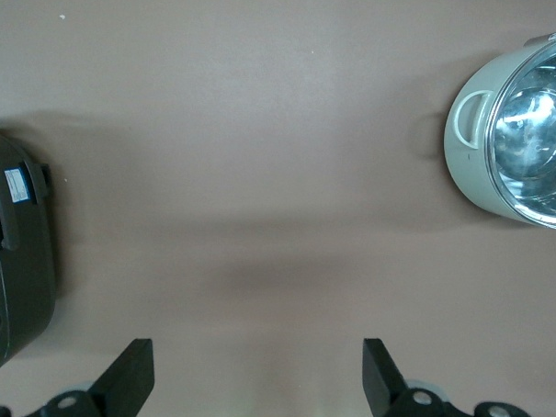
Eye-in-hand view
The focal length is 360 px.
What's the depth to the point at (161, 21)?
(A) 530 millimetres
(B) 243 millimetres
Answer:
A
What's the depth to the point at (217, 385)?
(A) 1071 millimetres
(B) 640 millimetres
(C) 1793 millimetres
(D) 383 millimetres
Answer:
B
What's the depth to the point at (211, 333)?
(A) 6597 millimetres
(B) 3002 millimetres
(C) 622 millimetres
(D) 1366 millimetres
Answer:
C
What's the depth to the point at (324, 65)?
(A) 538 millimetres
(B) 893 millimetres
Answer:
A
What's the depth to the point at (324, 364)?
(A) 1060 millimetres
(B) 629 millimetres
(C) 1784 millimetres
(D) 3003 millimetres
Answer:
B
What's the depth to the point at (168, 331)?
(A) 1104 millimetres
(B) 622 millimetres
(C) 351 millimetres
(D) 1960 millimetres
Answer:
B
